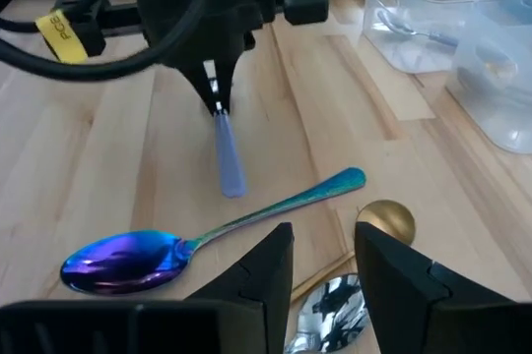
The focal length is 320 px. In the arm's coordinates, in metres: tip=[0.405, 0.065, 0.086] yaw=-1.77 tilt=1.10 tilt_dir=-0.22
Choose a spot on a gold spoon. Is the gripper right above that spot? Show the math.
Gold spoon: pixel (386, 218)
Spot straight below the gripper: (309, 324)
Gap right in the picture: about 0.052 m
Gap up in the picture: about 0.066 m
Picture right, in the arm's axes = (cos(yaw), sin(yaw)) = (cos(-1.77), sin(-1.77)) = (-0.198, -0.980)
Picture up, in the arm's axes = (-sin(yaw), cos(yaw)) = (0.980, -0.198)
Move = gap right * picture right + gap up * picture up = 0.052 * (-0.198, -0.980) + 0.066 * (0.980, -0.198) = (0.054, -0.064) m
Target = tip + move = (0.405, 0.065) + (0.054, -0.064) = (0.459, 0.001) m
Distance to move = sqrt(0.054^2 + (-0.064)^2) = 0.084 m
Lined up (within 0.02 m)? 0.084 >= 0.02, so no
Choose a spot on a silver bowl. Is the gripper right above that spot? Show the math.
Silver bowl: pixel (330, 307)
Spot straight below the gripper: (309, 324)
Gap right in the picture: about 0.012 m
Gap up in the picture: about 0.008 m
Picture right, in the arm's axes = (cos(yaw), sin(yaw)) = (cos(-1.77), sin(-1.77)) = (-0.198, -0.980)
Picture up, in the arm's axes = (-sin(yaw), cos(yaw)) = (0.980, -0.198)
Move = gap right * picture right + gap up * picture up = 0.012 * (-0.198, -0.980) + 0.008 * (0.980, -0.198) = (0.005, -0.013) m
Target = tip + move = (0.405, 0.065) + (0.005, -0.013) = (0.410, 0.052) m
Distance to move = sqrt(0.005^2 + (-0.013)^2) = 0.014 m
Lined up (within 0.02 m)? 0.014 < 0.02, so yes
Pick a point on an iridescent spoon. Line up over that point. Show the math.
Iridescent spoon: pixel (182, 251)
Spot straight below the gripper: (309, 324)
Gap right in the picture: about -0.079 m
Gap up in the picture: about 0.040 m
Picture right, in the arm's axes = (cos(yaw), sin(yaw)) = (cos(-1.77), sin(-1.77)) = (-0.198, -0.980)
Picture up, in the arm's axes = (-sin(yaw), cos(yaw)) = (0.980, -0.198)
Move = gap right * picture right + gap up * picture up = -0.079 * (-0.198, -0.980) + 0.040 * (0.980, -0.198) = (0.055, 0.070) m
Target = tip + move = (0.405, 0.065) + (0.055, 0.070) = (0.460, 0.135) m
Distance to move = sqrt(0.055^2 + 0.070^2) = 0.089 m
Lined up to begin with (within 0.02 m)? 0.089 >= 0.02, so no
